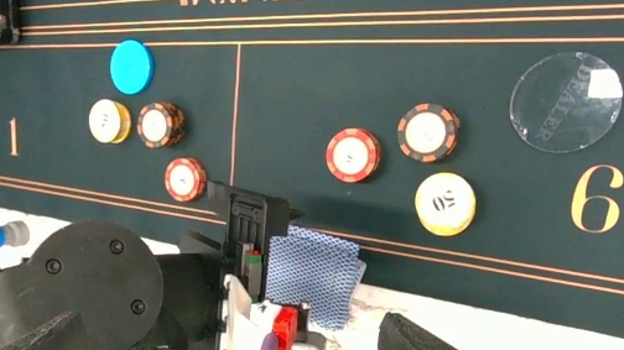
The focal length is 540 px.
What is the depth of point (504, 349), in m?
0.40
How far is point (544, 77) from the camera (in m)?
0.35
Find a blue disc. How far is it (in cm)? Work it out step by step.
Location: (131, 56)
Opposite edges: (131, 40), (131, 94)
Size in the image = 94 - 40 = 54 px
Physical size ≈ 5.1 cm
Distance = focal length · physical size / size in the image = 540 · 5.1 / 54 = 51.0 cm
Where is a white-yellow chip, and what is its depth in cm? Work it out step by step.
Location: (445, 198)
Opposite edges: (445, 172), (445, 235)
Size in the image = 235 - 172 = 63 px
Physical size ≈ 4.5 cm
Distance = focal length · physical size / size in the image = 540 · 4.5 / 63 = 38.6 cm
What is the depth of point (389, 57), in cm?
40.1
